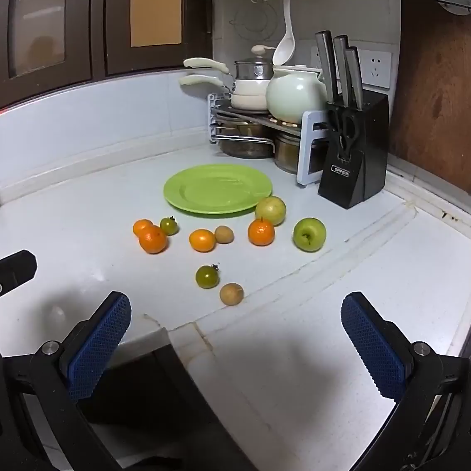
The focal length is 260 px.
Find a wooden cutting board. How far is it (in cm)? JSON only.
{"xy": [432, 102], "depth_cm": 36.9}
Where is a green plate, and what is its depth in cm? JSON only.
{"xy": [217, 188], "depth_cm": 53.7}
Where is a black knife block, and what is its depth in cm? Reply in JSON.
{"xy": [356, 162], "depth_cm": 43.6}
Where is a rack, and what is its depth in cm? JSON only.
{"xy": [314, 121], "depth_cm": 46.8}
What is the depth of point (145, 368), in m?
0.237
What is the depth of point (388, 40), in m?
0.402
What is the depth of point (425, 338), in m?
0.225
